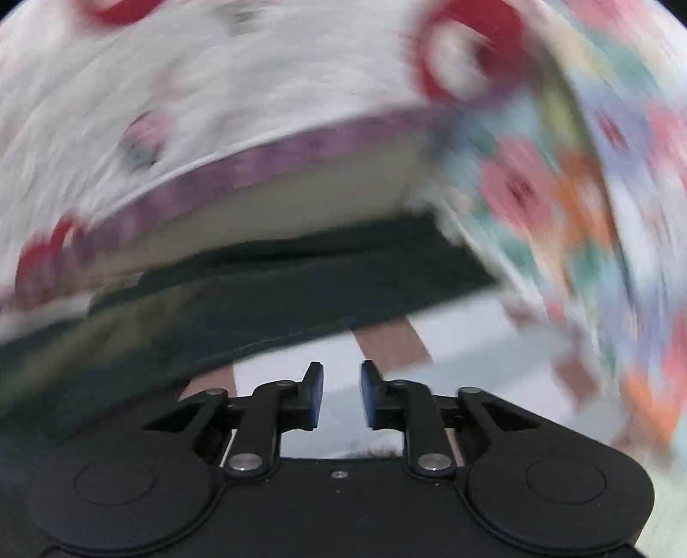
* **estimated depth of pixel (349, 68):** 321 mm.
* **pixel (184, 219) z distance from camera:** 422 mm.
* **3D distance between pixel (184, 219) and pixel (74, 262):** 222 mm.
* **estimated 3D distance, pixel (120, 71) to pixel (368, 142):** 360 mm.
* **depth to pixel (368, 142):** 396 mm.
